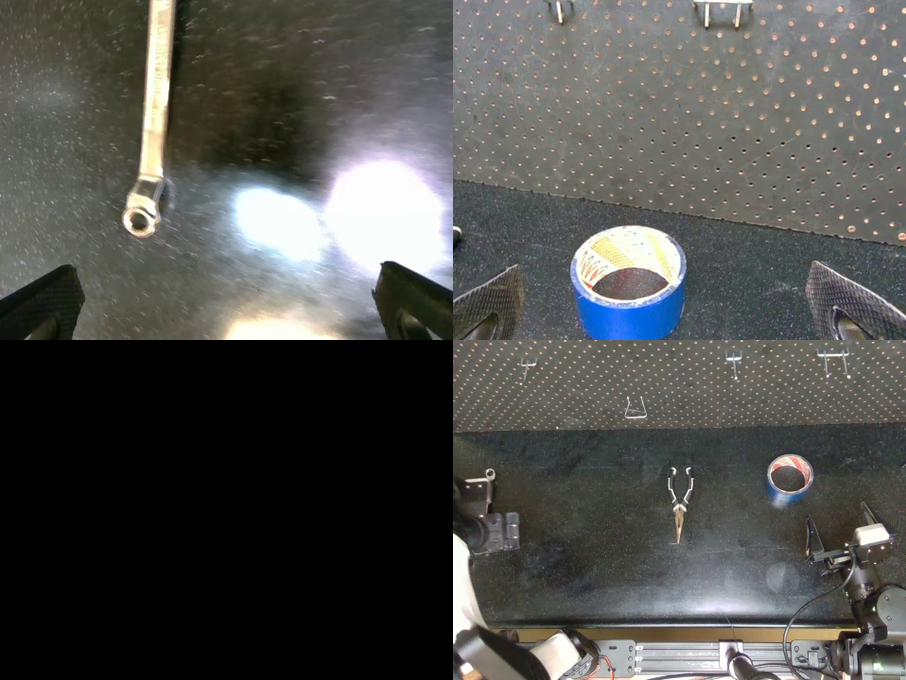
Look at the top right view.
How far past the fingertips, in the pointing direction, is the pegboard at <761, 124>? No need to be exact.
Looks like 23 cm.
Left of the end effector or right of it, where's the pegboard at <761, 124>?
Right, judging by the image.
